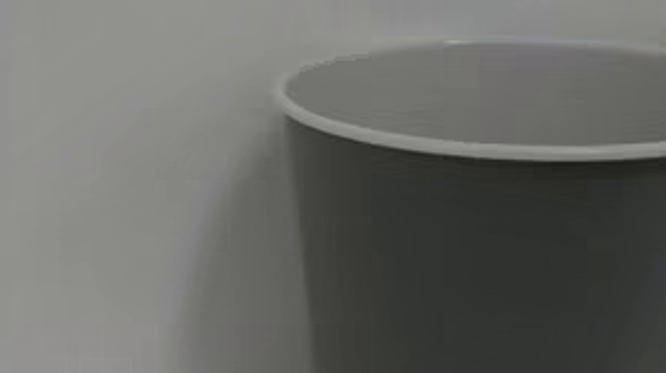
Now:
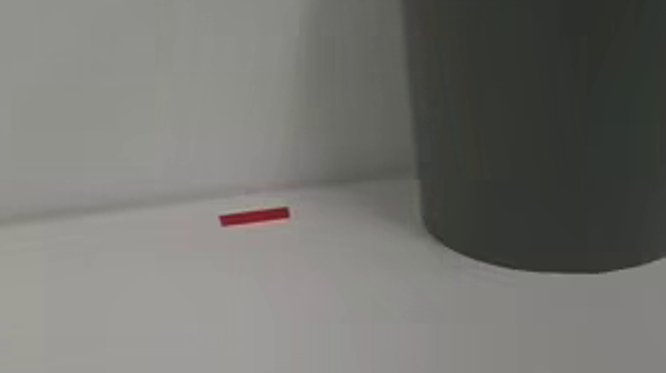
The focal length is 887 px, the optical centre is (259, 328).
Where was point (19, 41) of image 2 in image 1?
out of view
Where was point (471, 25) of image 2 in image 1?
[396, 362]
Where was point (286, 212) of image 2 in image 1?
out of view
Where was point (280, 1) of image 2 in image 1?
[161, 264]
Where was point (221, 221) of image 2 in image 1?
out of view
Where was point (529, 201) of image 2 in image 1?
out of view
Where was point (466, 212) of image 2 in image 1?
out of view
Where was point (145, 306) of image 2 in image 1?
out of view
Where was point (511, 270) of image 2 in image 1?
out of view
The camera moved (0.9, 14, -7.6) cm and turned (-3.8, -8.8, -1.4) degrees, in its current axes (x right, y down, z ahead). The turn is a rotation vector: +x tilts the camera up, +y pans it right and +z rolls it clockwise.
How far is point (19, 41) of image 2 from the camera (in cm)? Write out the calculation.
Same point in image 1: out of view, so can't triangulate
Estimated depth ≈ 54.7 cm
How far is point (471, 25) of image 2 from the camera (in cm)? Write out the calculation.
Same point in image 1: (396, 362)
Lens distortion: small
With the camera's turn undone = (396, 362) rotated by (3.8, 8.8, 1.4) degrees = (540, 308)
Disparity in y = 308 - 25 = 283 px
Pixels from centre = 308 - 328 = -20 px
Depth = (focal length × move down - pixels from centre × move ahead) / disparity = (887 × 14 - (-20) × (-7.6)) / 283 = (12418 - 152) / 283 = 12266 / 283 = 43.3 cm
